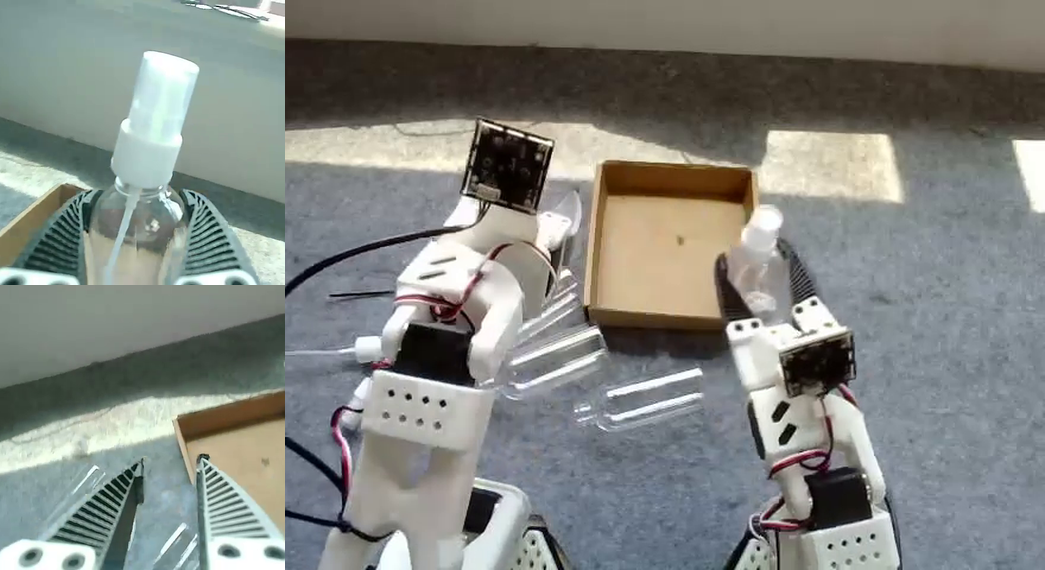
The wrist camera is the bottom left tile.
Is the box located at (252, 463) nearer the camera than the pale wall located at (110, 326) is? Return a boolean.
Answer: true
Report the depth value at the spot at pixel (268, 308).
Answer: Roughly 42.0 centimetres from the viewpoint.
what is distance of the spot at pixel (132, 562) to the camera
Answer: Roughly 25.3 centimetres from the viewpoint.
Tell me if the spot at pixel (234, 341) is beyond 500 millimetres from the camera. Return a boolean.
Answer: false
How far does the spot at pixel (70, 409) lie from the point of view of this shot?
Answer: Its depth is about 39.2 centimetres.
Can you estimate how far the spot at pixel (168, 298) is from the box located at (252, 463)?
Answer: The distance is about 25.6 centimetres.
